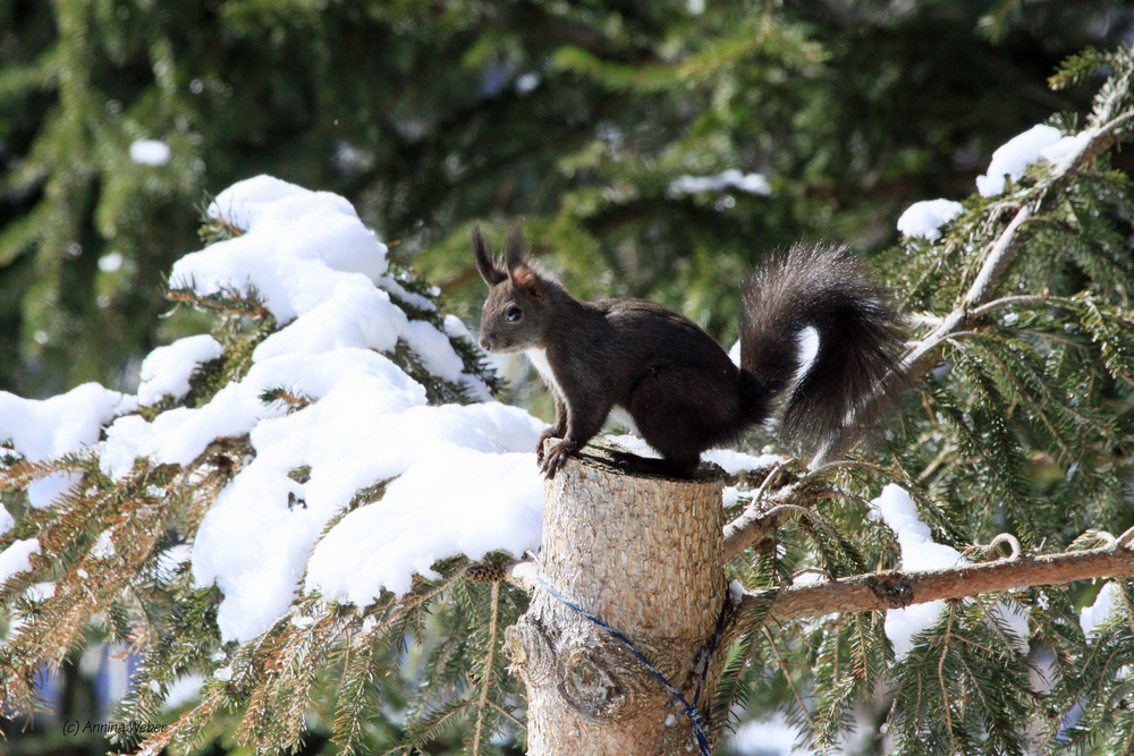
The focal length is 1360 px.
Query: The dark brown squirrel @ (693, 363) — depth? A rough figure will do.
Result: About 776 millimetres
